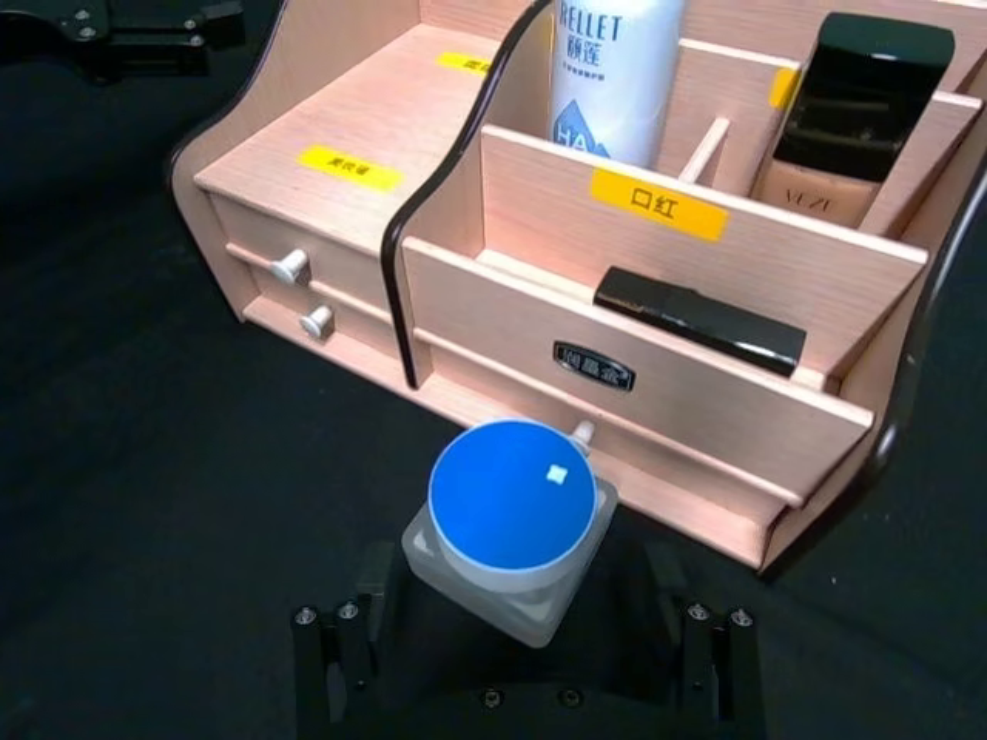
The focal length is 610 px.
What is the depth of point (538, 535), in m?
0.184
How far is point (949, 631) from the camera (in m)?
0.215
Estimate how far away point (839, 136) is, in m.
0.198
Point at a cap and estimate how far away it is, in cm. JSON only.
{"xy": [875, 70], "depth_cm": 18.1}
